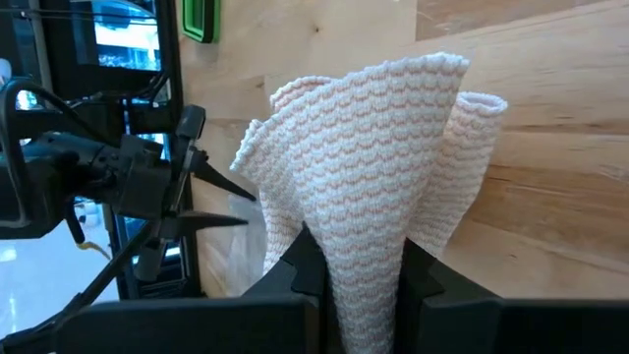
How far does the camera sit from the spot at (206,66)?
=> 45.0 cm
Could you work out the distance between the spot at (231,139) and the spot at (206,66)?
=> 12.7 cm
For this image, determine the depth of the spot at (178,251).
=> 67.1 cm
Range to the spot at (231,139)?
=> 40.6 cm
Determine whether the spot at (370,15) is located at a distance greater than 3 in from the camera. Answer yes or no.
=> Yes
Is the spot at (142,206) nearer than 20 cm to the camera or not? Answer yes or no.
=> No
